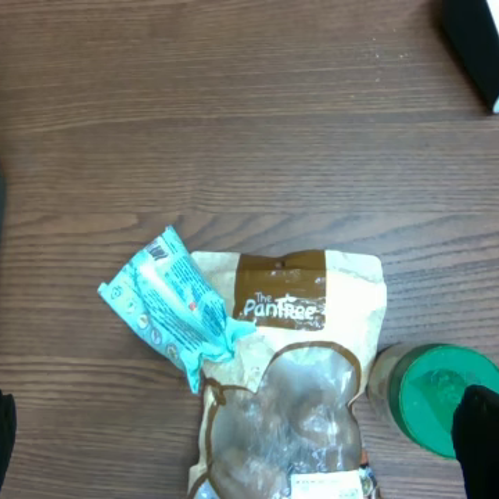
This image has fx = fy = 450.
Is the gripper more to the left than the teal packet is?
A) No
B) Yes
A
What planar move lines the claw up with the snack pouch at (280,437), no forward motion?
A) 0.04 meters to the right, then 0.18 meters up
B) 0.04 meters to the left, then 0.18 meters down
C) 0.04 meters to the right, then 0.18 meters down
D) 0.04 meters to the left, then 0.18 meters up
C
